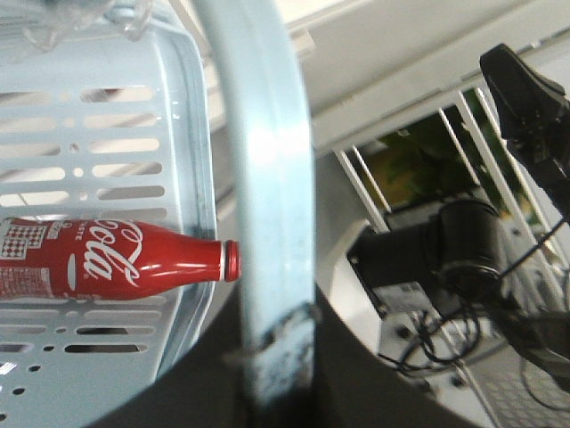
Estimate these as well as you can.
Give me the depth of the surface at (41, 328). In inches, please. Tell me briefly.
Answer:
From the viewpoint of this photo, the surface at (41, 328) is 11.8 inches away.
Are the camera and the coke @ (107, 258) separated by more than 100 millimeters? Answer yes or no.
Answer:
Yes
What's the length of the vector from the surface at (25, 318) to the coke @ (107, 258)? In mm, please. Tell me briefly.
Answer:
The distance of the surface at (25, 318) from the coke @ (107, 258) is about 98 millimeters.
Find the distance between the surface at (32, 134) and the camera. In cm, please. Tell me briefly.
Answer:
In camera coordinates, the surface at (32, 134) has a depth of 30.3 centimeters.
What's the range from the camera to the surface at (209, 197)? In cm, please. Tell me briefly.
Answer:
In camera coordinates, the surface at (209, 197) has a depth of 32.5 centimeters.
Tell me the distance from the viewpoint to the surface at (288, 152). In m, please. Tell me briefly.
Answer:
The estimated depth of the surface at (288, 152) from the camera is 0.071 meters.
